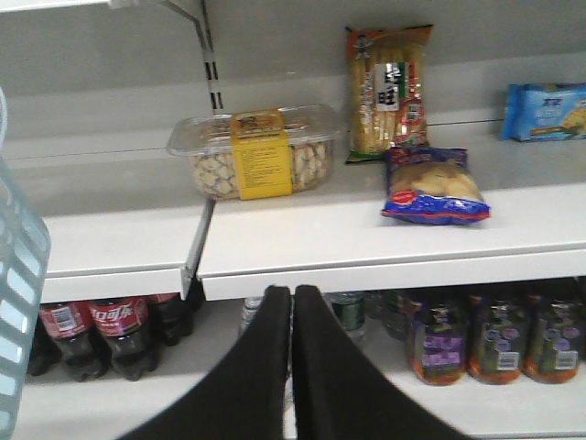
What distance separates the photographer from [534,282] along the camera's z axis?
653 mm

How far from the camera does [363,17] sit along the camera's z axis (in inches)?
27.84

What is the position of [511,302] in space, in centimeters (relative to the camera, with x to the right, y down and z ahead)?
(29.8, 13.2, 62.9)

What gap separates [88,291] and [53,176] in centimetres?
35.2

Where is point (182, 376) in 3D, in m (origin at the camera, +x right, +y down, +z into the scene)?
(-0.176, 0.266, 0.716)

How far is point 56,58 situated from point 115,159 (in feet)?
0.608

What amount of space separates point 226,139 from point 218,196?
0.272 feet

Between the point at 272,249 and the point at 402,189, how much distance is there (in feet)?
0.575

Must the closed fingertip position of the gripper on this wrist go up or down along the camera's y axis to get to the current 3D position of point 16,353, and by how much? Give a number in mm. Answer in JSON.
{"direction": "down", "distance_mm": 30}

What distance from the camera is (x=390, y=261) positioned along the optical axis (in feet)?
1.574

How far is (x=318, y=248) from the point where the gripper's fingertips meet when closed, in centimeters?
38.5

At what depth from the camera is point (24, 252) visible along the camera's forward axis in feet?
0.662

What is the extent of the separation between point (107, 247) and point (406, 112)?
0.463 meters

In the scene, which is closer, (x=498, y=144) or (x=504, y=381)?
(x=504, y=381)

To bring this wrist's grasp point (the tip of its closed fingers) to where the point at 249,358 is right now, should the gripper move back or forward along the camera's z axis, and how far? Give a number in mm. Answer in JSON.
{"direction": "back", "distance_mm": 40}

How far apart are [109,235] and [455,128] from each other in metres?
0.580

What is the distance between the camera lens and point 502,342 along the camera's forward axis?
2.077ft

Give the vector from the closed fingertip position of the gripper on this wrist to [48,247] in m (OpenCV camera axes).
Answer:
(-0.121, -0.011, 0.102)

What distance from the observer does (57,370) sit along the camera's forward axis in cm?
72.4

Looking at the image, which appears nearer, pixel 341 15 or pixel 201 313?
pixel 341 15

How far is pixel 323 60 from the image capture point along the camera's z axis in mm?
737

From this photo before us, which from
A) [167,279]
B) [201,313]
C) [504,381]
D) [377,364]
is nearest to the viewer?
[167,279]

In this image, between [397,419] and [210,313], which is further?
[210,313]

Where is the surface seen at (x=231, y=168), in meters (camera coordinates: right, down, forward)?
(-0.083, -0.051, 0.594)

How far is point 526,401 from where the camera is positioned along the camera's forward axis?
2.123ft

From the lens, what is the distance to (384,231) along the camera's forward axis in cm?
52.5

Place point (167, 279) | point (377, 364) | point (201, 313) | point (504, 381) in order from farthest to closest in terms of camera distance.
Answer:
1. point (201, 313)
2. point (377, 364)
3. point (504, 381)
4. point (167, 279)
